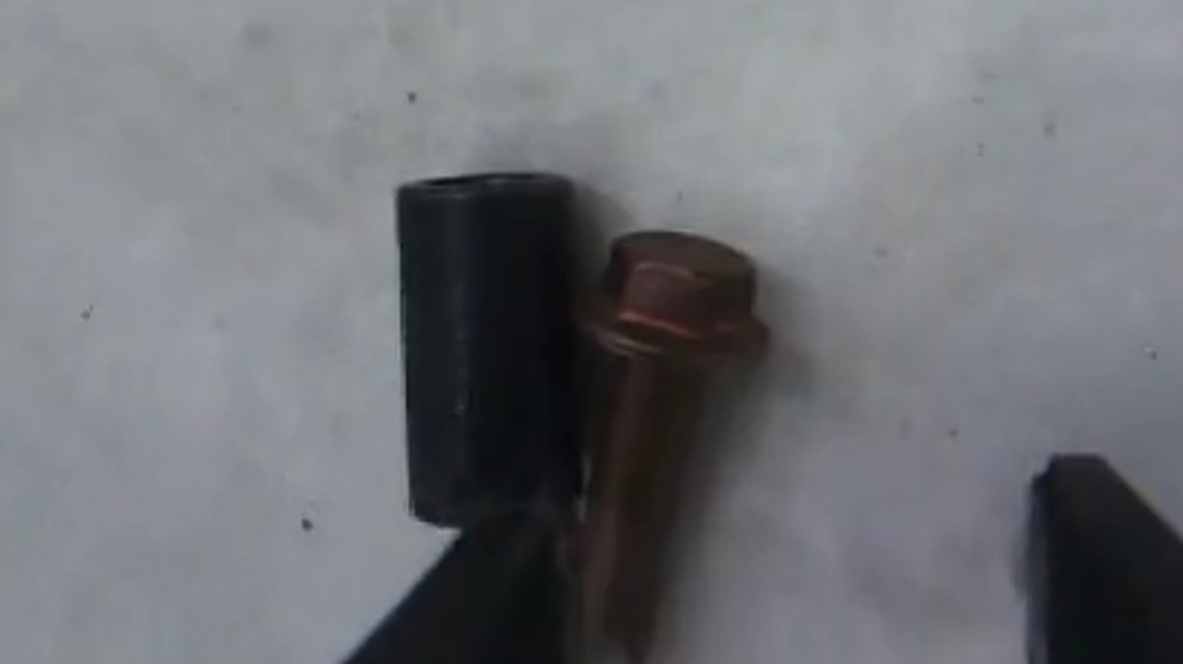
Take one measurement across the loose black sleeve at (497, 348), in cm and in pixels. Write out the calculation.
Actual size ~ 1.7 cm
Edges: (401, 353), (581, 345)
Apparent size = sqrt((581 - 401)**2 + (353 - 345)**2) = 180 px
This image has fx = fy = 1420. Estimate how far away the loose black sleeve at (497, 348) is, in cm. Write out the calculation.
Depth = focal length * actual size / apparent size = 1420 * 1.7 / 180 = 13.4 cm
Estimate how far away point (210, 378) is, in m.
0.155
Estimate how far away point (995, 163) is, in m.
0.146
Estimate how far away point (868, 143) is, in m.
0.147
